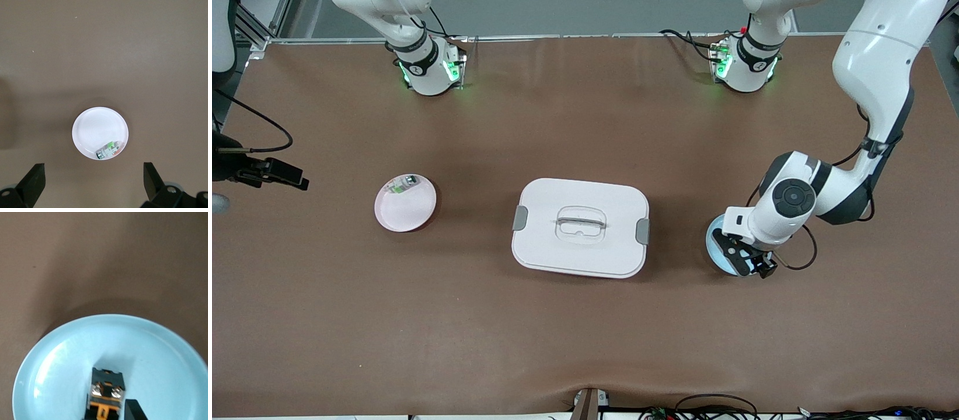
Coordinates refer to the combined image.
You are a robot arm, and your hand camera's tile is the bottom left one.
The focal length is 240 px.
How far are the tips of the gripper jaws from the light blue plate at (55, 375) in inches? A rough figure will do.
3 inches
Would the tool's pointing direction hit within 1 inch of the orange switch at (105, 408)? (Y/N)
N
